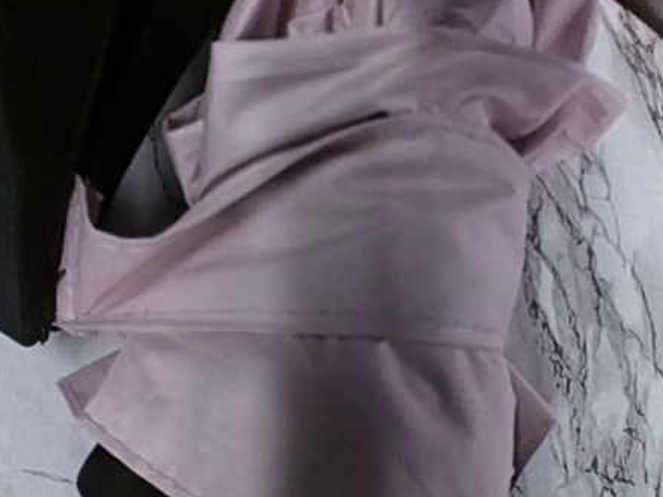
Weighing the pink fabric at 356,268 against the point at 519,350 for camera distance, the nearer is the pink fabric at 356,268.
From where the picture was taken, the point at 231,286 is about 0.085 m away.
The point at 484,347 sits 0.090 m from the camera.
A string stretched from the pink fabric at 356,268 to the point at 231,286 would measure 0.021 m.
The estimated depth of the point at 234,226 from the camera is 0.088 m.
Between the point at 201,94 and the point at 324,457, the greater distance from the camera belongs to the point at 201,94.
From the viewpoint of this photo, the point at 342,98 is 0.102 m away.
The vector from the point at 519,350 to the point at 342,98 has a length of 0.078 m.
